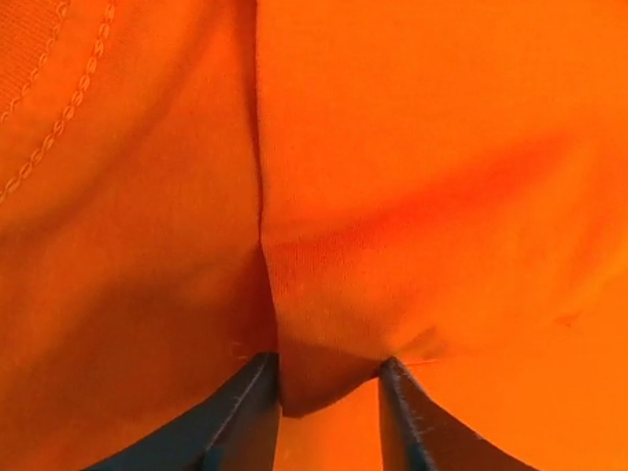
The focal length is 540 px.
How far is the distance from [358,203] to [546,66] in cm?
6.7

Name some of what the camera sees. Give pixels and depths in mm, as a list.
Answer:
- orange-red t-shirt (460, 148): 148 mm

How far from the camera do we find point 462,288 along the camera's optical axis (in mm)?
142

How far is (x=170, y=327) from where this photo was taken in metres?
0.14

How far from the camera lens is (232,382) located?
117 millimetres

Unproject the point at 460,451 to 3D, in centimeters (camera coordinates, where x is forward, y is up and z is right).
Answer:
(7.7, -3.2, 2.2)

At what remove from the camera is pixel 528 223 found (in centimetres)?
14.8

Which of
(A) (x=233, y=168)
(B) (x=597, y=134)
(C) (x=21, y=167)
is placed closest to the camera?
(C) (x=21, y=167)

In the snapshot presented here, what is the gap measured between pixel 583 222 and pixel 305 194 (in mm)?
83

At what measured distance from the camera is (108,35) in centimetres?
11.4

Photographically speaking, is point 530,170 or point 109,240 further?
point 530,170

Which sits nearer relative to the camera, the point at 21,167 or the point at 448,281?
the point at 21,167

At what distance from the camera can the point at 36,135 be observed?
4.46 inches

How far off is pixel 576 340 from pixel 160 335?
143mm

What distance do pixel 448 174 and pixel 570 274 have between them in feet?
0.16

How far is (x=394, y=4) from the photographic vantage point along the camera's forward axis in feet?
0.44

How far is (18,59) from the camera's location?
11.0 centimetres

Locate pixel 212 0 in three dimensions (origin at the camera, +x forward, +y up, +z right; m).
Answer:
(0.122, 0.051, -0.022)
